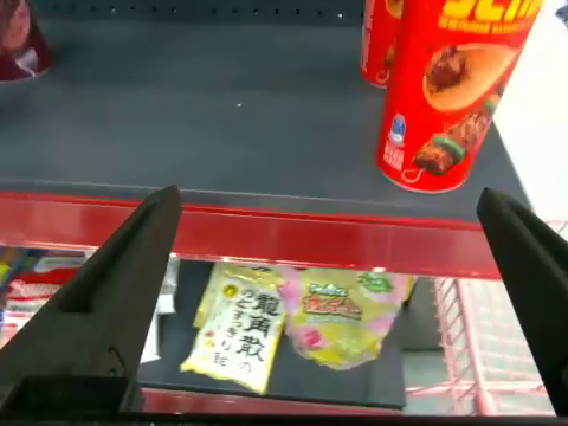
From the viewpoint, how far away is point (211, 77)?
37.0 centimetres

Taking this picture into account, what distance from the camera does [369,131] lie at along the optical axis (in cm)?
30.6

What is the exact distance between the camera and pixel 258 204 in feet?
0.851

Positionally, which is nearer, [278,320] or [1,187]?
[1,187]

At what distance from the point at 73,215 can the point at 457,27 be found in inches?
10.47

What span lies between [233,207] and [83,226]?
0.361 ft

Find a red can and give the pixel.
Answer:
(449, 96)

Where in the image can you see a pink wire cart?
(468,343)

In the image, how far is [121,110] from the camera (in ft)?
1.095

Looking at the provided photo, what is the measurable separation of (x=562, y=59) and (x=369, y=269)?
2.461 meters

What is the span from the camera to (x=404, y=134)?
23.9 cm

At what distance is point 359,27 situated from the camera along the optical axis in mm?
445

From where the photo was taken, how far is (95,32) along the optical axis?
1.458 feet

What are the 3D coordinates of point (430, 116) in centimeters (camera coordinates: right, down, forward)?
(8.5, -5.6, 22.1)

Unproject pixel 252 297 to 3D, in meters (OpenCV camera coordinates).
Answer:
(-0.052, 0.142, 0.648)

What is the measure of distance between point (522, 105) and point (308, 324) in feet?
5.932

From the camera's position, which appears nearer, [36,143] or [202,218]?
[202,218]

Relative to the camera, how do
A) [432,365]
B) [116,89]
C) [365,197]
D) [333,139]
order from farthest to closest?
[432,365], [116,89], [333,139], [365,197]

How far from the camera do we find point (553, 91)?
6.117ft
